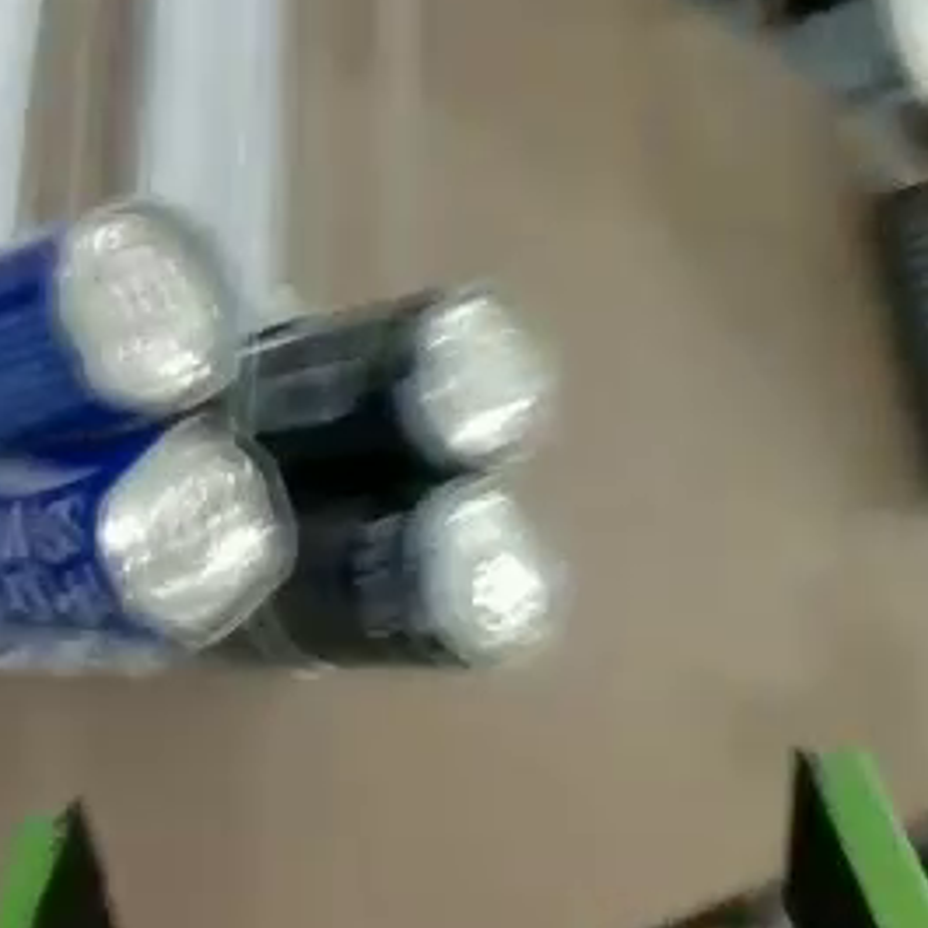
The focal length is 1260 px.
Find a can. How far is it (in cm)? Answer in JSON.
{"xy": [89, 334], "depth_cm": 26.9}
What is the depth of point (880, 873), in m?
0.111
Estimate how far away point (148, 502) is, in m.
0.279
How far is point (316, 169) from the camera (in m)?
0.536
